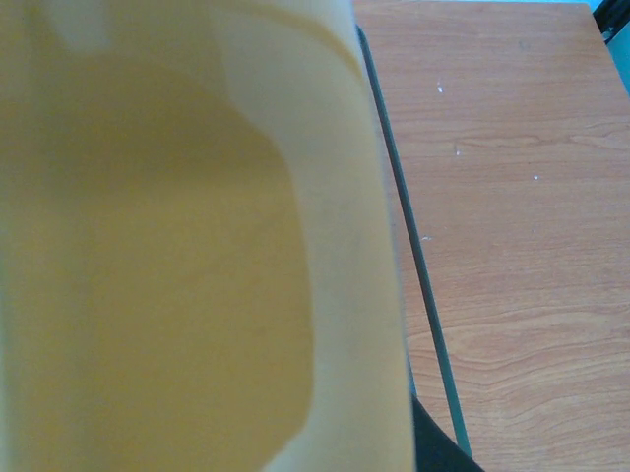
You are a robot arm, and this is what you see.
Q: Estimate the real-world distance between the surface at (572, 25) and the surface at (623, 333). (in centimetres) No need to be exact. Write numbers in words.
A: Thirty-six centimetres
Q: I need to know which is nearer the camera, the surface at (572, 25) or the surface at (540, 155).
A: The surface at (540, 155)
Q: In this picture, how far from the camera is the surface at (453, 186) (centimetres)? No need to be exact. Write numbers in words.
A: Thirty-six centimetres
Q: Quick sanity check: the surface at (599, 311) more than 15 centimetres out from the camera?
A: Yep
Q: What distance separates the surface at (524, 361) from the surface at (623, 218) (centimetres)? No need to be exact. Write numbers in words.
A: Eighteen centimetres
